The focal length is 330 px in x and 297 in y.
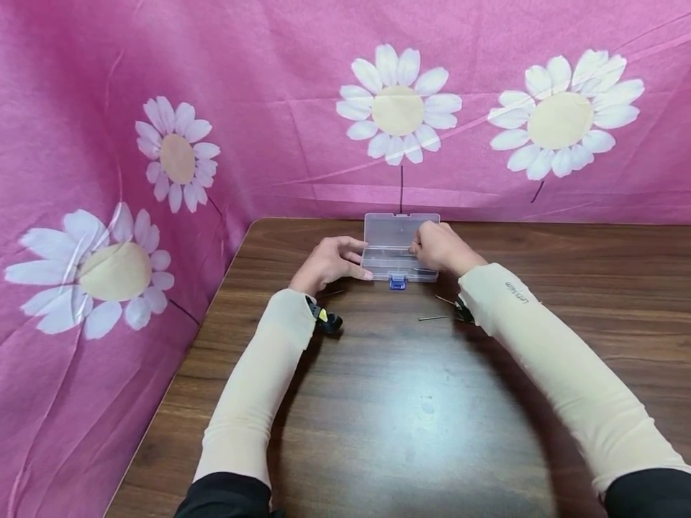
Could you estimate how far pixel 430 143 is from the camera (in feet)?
1.727

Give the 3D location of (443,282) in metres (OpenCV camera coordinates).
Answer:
(0.169, 0.044, 0.559)

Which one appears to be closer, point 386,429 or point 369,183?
point 386,429

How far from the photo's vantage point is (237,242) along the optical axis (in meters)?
0.713

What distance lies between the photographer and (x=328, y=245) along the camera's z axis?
1.781ft

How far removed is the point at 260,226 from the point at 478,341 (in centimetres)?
50.4

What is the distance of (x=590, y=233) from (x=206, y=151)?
0.689 meters

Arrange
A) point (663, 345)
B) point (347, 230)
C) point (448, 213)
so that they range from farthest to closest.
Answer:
point (347, 230), point (448, 213), point (663, 345)

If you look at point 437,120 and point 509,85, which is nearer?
point 509,85

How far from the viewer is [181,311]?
526mm

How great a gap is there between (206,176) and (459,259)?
0.459 meters

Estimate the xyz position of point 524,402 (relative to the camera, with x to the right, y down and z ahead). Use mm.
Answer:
(242, 215, 431)

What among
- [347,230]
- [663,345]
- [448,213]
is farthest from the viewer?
[347,230]

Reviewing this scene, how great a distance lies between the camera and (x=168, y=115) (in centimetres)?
49.9

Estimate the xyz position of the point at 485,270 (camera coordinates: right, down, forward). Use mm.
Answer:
(170, 16, 390)

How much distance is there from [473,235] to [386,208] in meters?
0.176

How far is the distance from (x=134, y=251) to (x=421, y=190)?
17.55 inches

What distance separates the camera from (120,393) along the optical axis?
45.4cm

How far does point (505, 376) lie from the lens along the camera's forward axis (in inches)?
17.85

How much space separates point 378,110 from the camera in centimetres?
50.5

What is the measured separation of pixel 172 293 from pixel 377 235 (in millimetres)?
346

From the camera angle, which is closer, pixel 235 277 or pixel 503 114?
pixel 503 114

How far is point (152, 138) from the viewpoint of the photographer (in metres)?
0.472
